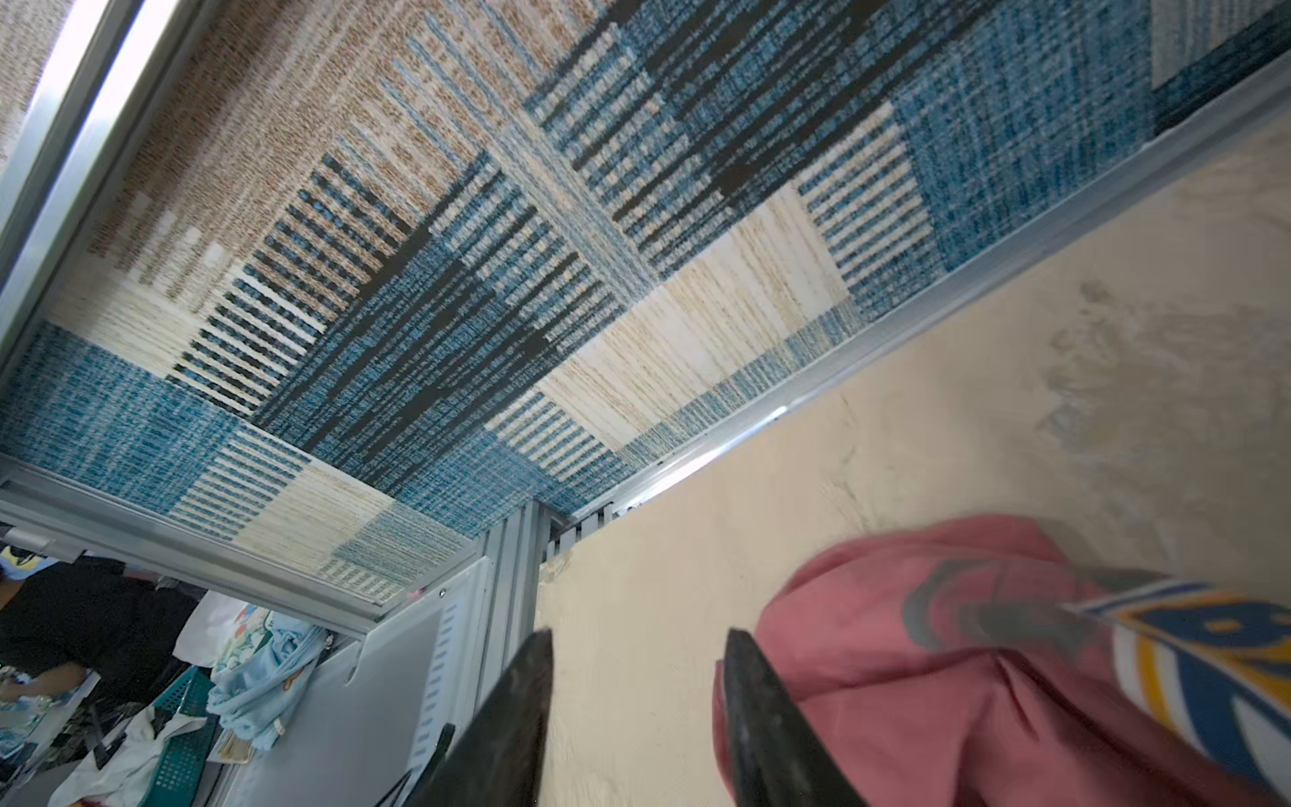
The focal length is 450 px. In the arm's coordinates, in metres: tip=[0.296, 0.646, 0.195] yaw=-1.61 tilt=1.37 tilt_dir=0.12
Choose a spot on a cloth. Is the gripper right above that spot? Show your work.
Cloth: pixel (957, 684)
Spot straight below the gripper: (869, 781)
Gap right in the picture ≈ 0.044 m
Gap up in the picture ≈ 0.017 m
Picture right, in the arm's axes = (cos(yaw), sin(yaw)) = (cos(-1.61), sin(-1.61)) = (-0.039, -0.999)
Picture up, in the arm's axes = (-sin(yaw), cos(yaw)) = (0.999, -0.039)
Move = gap right · picture right + gap up · picture up = 0.044 · (-0.039, -0.999) + 0.017 · (0.999, -0.039) = (0.015, -0.045) m
Target = tip + move = (0.296, 0.646) + (0.015, -0.045) = (0.311, 0.601) m
Length of the move = √(0.015² + (-0.045)²) = 0.047 m
Lined up (within 0.02 m)? 0.047 ≥ 0.02, so no
